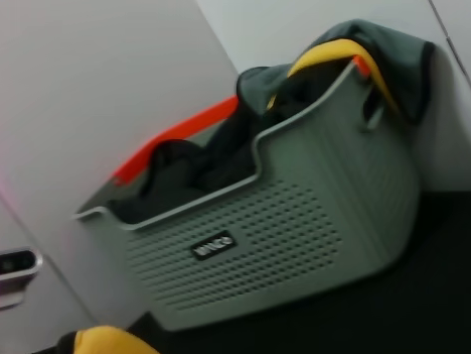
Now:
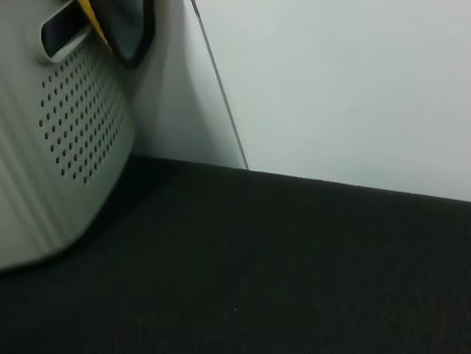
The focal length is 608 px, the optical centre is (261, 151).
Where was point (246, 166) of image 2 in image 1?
out of view
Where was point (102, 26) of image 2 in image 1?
[394, 98]
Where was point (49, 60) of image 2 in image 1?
[367, 128]
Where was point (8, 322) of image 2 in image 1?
[370, 314]
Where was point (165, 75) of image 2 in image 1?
[439, 125]
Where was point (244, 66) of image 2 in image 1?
out of view
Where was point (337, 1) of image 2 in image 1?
out of view
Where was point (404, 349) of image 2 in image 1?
out of view
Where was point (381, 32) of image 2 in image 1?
out of view
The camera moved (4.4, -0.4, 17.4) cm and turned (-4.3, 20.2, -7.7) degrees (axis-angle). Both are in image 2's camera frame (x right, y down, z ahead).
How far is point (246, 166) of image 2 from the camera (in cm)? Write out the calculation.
Match in image 1: out of view, so can't triangulate
Estimated depth ~ 57.5 cm
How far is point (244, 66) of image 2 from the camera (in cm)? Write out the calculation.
Match in image 1: out of view, so can't triangulate
Estimated depth ~ 50.3 cm
